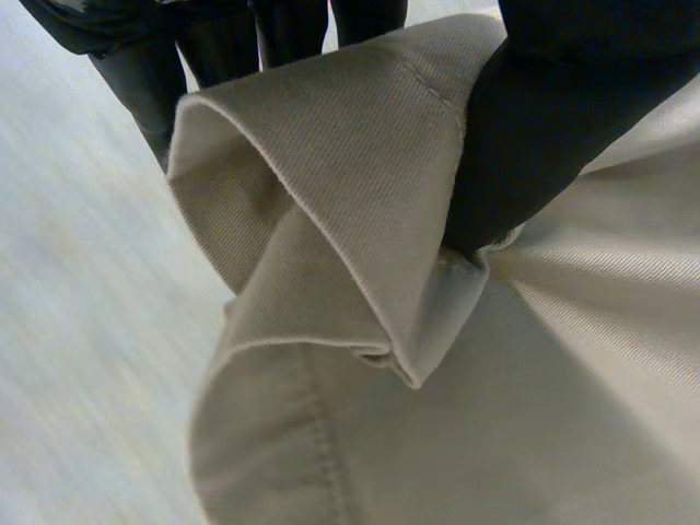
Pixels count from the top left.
Prompt: What's the depth of pixel (19, 190) in this frame?
a) 324mm
b) 223mm
c) 471mm
Response: c

Prompt: Depth to pixel (1, 121), please.
a) 277mm
b) 470mm
c) 1349mm
d) 796mm
Response: b

Prompt: how far away is pixel (71, 236) from the camera in this shot
a) 488mm
b) 689mm
c) 973mm
Response: a

Prompt: what depth is pixel (92, 235) at
a) 495mm
b) 309mm
Response: a

Prompt: Determine the distance from pixel (71, 446) to pixel (1, 121).
a) 263mm
b) 368mm
Response: b

